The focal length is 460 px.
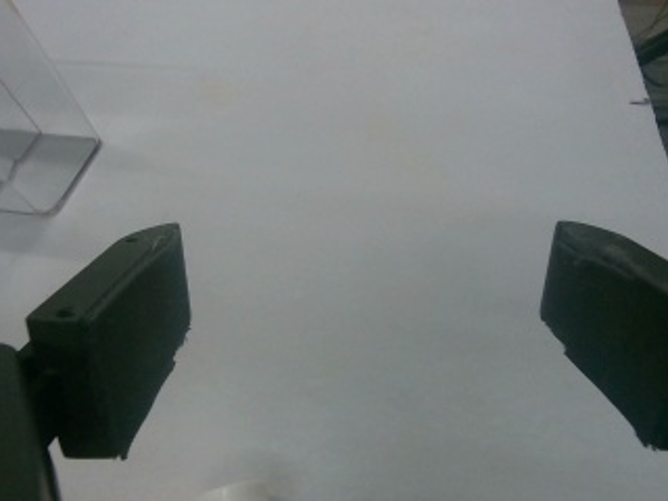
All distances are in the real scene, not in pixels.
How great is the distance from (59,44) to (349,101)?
0.741ft

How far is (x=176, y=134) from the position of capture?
0.857ft

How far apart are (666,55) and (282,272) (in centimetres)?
152.9

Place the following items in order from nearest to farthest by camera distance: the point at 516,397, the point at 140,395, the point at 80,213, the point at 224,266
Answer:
1. the point at 140,395
2. the point at 516,397
3. the point at 224,266
4. the point at 80,213

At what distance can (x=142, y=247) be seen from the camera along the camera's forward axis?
85mm

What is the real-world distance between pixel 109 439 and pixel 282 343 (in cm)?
11.6

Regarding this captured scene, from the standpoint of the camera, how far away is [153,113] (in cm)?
27.4

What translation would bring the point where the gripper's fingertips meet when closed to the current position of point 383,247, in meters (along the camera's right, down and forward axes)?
(0.014, -0.008, 0.094)

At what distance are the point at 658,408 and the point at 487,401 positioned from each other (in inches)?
3.95

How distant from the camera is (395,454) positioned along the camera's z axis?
0.158 meters

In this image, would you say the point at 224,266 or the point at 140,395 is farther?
the point at 224,266

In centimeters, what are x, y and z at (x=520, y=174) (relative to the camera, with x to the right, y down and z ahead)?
(9.3, -3.8, 22.4)

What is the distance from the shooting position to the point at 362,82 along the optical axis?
0.899 ft

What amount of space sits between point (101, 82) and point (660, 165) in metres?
0.329

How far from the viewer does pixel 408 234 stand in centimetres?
21.0

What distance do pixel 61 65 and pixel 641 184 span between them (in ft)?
1.187

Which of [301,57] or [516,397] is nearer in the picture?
[516,397]

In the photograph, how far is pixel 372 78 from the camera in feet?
0.905

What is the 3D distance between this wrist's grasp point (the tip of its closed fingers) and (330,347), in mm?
77

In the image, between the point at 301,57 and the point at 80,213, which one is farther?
the point at 301,57

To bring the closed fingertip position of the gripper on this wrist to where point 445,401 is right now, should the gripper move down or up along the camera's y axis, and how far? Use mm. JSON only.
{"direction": "down", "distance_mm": 49}

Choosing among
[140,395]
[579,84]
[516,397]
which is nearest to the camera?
[140,395]

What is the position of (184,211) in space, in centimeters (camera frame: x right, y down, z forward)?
(-7.5, -1.9, 22.8)

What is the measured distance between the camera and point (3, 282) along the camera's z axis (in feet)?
0.695

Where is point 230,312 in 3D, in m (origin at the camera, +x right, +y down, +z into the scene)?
(-0.044, 0.026, 0.194)

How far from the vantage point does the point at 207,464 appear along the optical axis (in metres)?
0.161

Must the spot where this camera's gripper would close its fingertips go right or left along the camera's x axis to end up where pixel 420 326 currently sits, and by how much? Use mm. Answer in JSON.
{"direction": "right", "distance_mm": 26}
